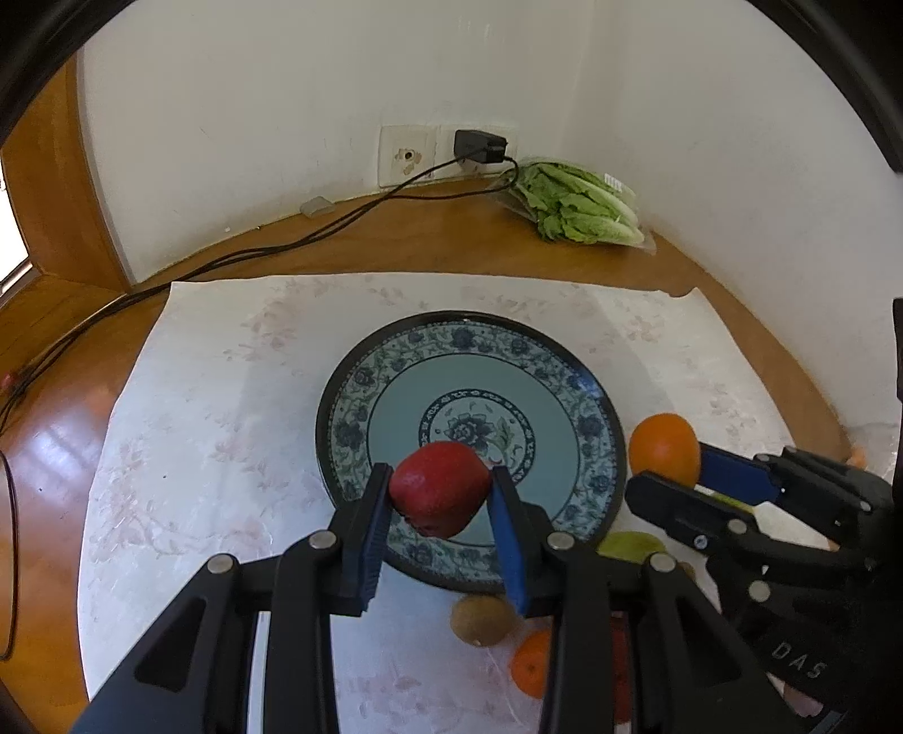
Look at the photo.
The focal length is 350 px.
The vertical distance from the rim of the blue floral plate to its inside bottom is 0.6in.
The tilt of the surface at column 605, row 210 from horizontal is 40°.
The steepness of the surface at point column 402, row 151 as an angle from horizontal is 83°.
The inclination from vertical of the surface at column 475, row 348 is 73°.
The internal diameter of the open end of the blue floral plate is 6.4in.
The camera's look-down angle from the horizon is 48°.
